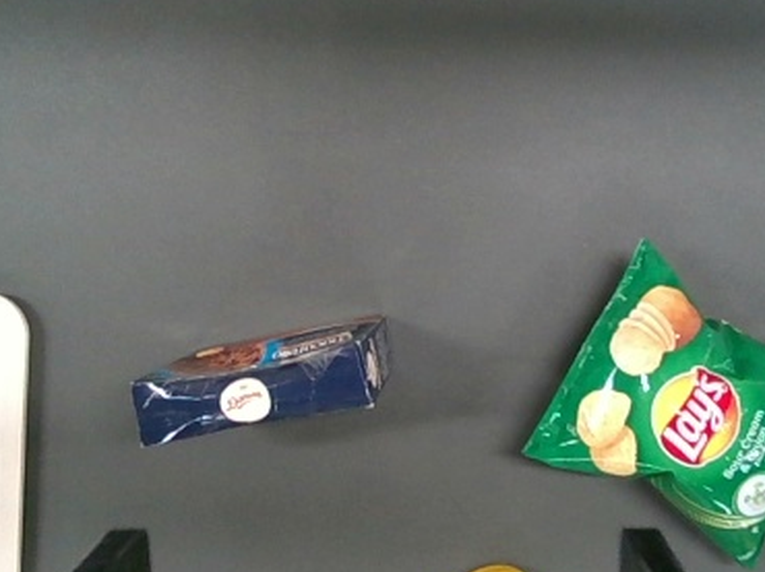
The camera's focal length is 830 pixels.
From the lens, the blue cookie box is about 46.2 cm away.
